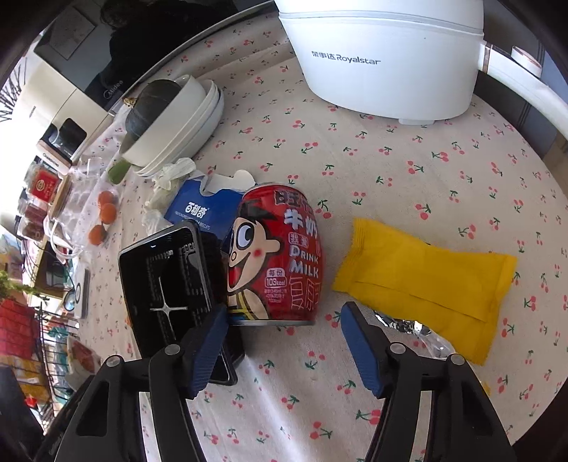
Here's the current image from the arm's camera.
Distance of point column 310, row 124 from the lens? Reply in plain English.
Answer:
It's about 203 mm away.
What is the depth value of point column 301, row 238? Reply in plain English.
Answer:
Roughly 121 mm.
does point column 168, row 314 sit further than 93 mm away from the lens
(yes/no)
Answer:
yes
camera to point column 140, row 204 longer than camera to point column 378, row 414? (yes/no)
Answer:
yes
In terms of distance from the camera, does point column 319, row 230 exceed point column 354, row 391? (yes/no)
Answer:
yes
